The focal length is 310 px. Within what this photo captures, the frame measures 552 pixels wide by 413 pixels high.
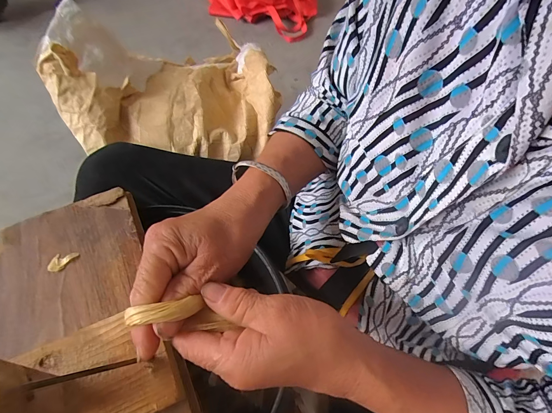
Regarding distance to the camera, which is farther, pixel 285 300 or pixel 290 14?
pixel 290 14

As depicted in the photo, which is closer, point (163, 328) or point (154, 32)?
point (163, 328)

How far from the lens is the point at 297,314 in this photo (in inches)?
7.79

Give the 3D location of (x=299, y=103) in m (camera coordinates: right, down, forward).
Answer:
(0.025, -0.111, 0.336)

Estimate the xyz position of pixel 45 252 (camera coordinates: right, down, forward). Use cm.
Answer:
(-25.1, 5.1, 33.7)

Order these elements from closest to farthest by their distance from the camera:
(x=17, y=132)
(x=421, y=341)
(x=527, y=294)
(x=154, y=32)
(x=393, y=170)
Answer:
(x=527, y=294)
(x=393, y=170)
(x=421, y=341)
(x=17, y=132)
(x=154, y=32)

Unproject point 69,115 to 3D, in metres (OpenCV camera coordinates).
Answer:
(-0.354, -0.156, 0.530)

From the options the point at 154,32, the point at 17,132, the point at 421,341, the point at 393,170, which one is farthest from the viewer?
the point at 154,32

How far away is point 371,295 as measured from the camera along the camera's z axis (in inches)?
12.10

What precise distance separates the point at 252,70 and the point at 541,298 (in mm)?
549

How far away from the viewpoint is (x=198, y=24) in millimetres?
1274

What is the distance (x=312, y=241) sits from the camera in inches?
14.77

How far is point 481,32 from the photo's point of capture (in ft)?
0.514

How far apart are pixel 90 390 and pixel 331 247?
0.253 m

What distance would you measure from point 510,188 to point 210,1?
5.194 feet

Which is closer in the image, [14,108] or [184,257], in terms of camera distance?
[184,257]

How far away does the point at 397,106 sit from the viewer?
8.13 inches

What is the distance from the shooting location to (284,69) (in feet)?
3.822

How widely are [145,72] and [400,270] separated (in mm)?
670

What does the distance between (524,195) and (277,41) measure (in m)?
1.237

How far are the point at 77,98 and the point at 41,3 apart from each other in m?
1.319

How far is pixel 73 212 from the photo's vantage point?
365 mm

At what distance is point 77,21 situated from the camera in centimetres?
53.7
